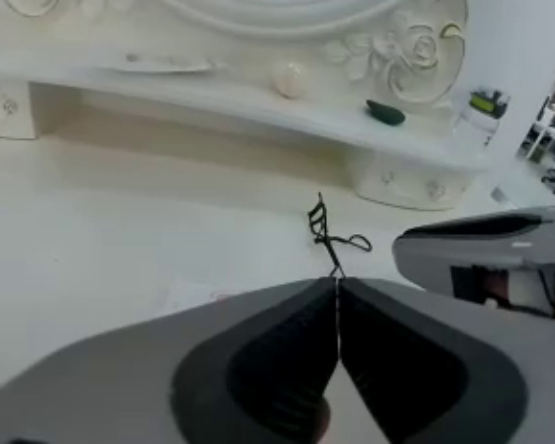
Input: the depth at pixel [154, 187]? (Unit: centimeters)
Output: 28.7 cm.
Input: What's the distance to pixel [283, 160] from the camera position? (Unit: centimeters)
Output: 37.6 cm.
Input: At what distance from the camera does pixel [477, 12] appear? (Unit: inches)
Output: 11.1 in.
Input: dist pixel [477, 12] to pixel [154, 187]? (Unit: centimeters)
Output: 48.6 cm.
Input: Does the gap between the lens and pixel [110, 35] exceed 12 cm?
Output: Yes.
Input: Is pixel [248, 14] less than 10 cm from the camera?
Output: No.
